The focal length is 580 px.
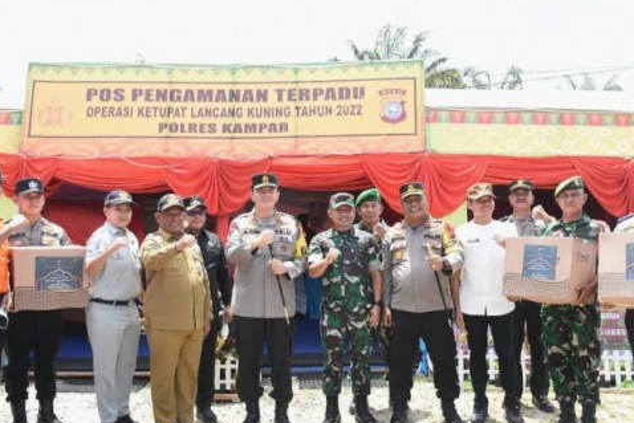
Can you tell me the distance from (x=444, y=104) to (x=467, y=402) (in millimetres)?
4718

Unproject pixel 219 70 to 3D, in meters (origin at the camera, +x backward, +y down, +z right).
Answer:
(-7.92, -1.91, -1.33)

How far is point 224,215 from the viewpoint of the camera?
261 inches

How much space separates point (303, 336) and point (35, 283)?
171 inches

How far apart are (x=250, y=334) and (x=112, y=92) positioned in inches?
198

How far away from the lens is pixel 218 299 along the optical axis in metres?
4.66

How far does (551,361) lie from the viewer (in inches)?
154

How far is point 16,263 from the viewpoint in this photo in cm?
368

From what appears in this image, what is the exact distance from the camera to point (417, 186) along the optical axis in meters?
4.18

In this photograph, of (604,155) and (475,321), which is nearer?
(475,321)

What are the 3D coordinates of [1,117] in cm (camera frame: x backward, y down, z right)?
(-755, -124, -414)

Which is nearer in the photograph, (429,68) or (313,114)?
(313,114)

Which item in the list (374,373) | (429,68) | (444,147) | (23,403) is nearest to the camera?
(23,403)

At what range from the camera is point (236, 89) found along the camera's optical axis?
7817 millimetres

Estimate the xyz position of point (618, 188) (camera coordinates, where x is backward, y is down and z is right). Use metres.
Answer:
(-6.92, -0.26, 3.55)

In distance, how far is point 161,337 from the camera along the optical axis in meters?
3.70

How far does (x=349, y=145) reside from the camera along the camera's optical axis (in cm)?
743

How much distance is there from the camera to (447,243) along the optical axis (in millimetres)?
4133

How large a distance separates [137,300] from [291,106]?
4110mm

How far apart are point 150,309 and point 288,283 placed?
0.96m

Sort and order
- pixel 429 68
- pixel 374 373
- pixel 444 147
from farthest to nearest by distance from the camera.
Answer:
pixel 429 68 > pixel 444 147 > pixel 374 373

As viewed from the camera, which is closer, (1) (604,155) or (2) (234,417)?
(2) (234,417)

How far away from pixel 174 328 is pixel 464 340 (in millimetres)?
3332
